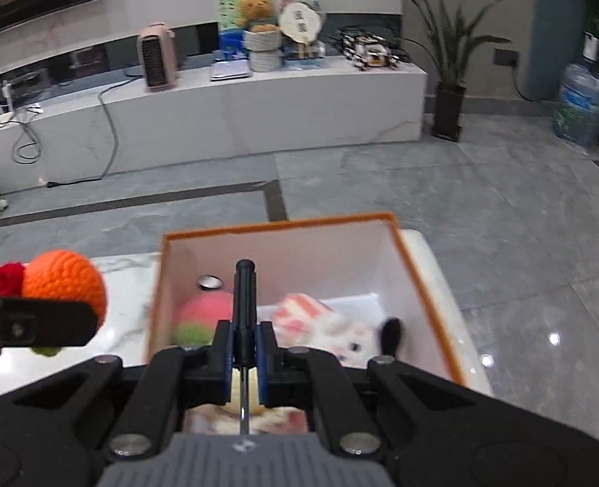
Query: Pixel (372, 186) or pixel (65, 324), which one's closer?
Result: pixel (65, 324)
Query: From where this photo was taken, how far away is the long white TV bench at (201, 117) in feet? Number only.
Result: 4.4
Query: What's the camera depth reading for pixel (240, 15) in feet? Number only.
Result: 4.2
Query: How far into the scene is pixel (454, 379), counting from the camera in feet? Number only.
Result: 0.8
